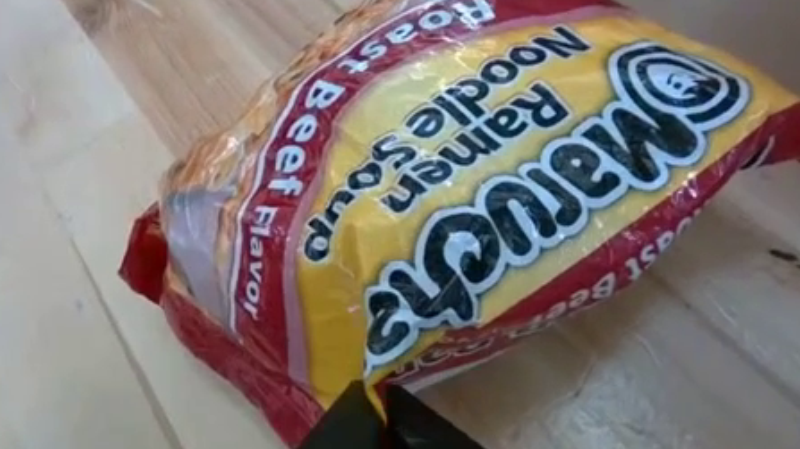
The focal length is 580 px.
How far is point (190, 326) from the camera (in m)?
0.143
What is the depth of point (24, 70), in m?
0.233
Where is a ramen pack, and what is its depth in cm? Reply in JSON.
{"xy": [453, 181], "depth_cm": 9.7}
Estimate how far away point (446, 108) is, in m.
0.105
